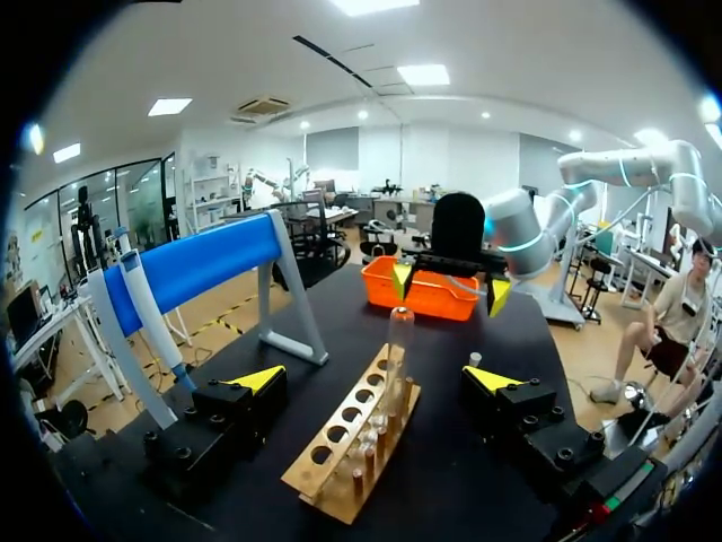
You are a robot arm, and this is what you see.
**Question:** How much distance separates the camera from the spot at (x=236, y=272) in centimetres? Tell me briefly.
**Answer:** Roughly 27.6cm from the viewpoint.

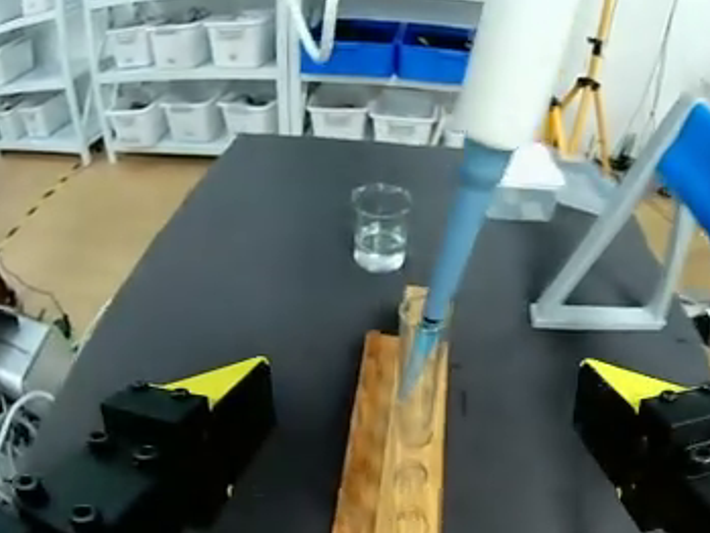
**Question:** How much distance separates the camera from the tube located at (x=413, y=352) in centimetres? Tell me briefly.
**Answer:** Roughly 19.0cm from the viewpoint.

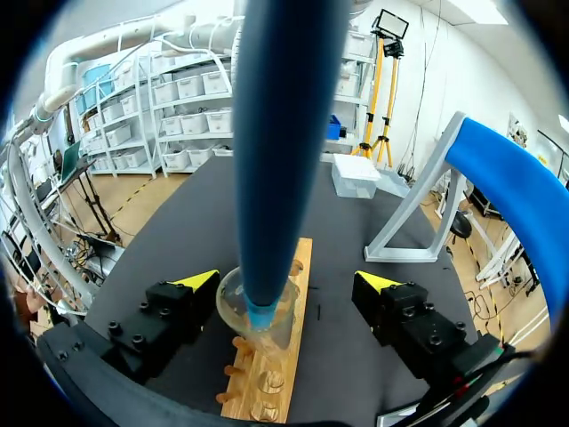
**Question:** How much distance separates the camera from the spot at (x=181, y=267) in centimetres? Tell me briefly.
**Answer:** Roughly 27.1cm from the viewpoint.

